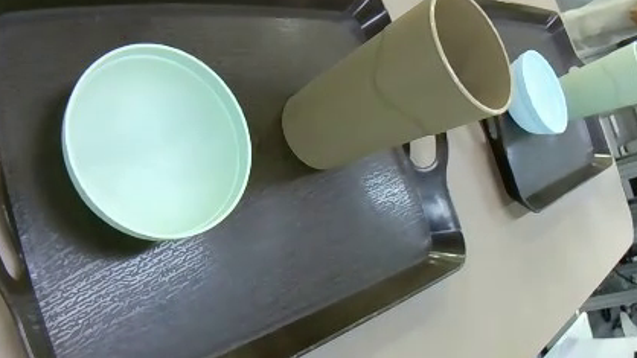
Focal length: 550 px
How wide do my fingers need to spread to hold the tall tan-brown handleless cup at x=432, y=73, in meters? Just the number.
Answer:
0.076
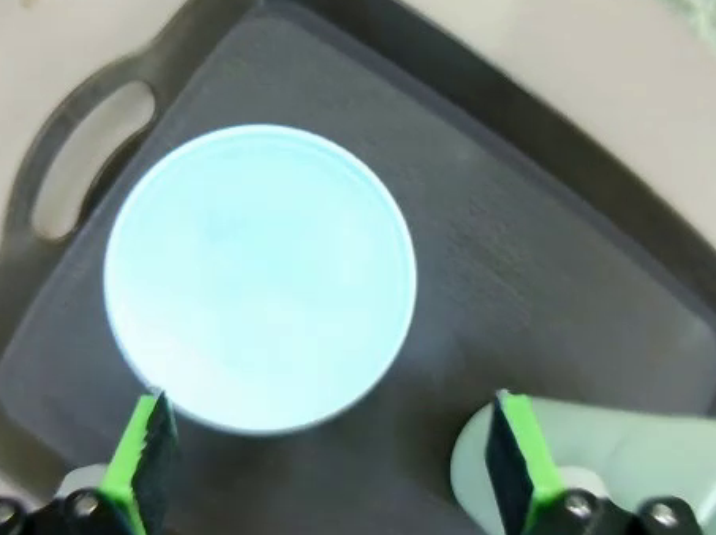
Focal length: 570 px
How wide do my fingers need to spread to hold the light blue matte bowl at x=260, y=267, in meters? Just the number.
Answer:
0.113
